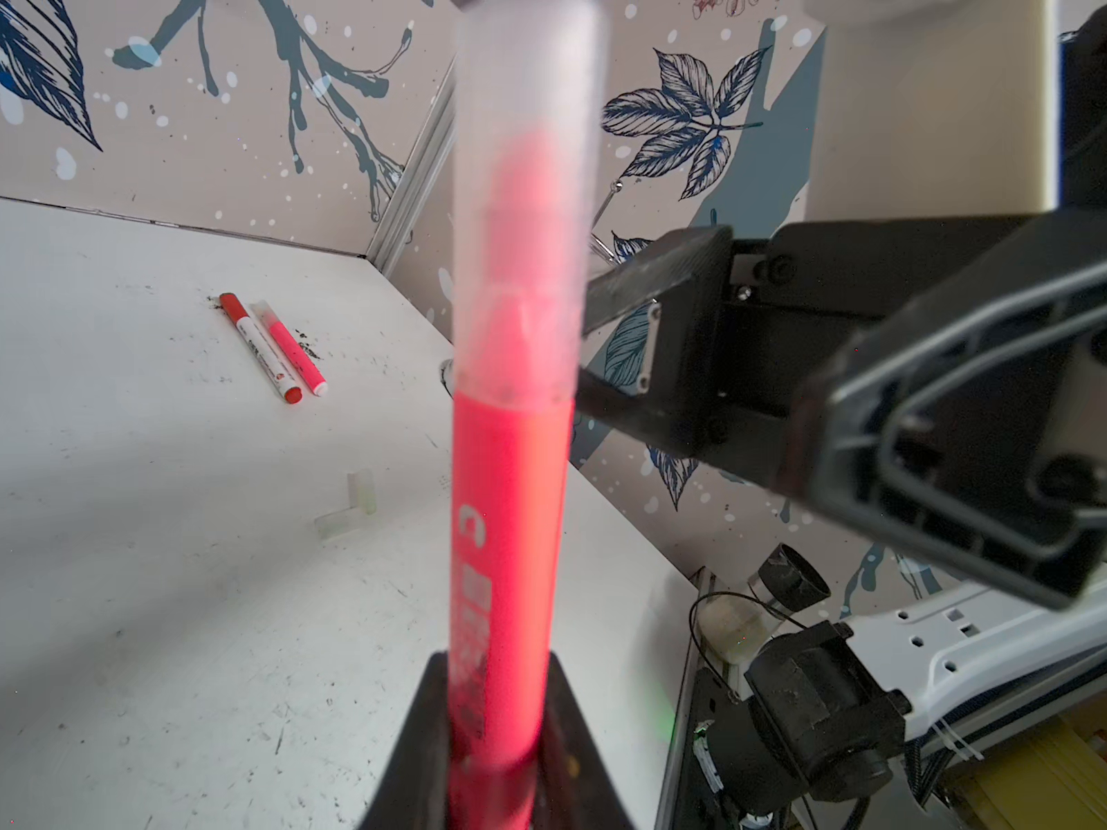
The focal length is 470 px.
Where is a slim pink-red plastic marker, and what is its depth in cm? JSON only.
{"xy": [531, 44], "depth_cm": 4.3}
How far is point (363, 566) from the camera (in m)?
0.347
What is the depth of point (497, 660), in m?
0.061
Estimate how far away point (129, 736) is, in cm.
21.0
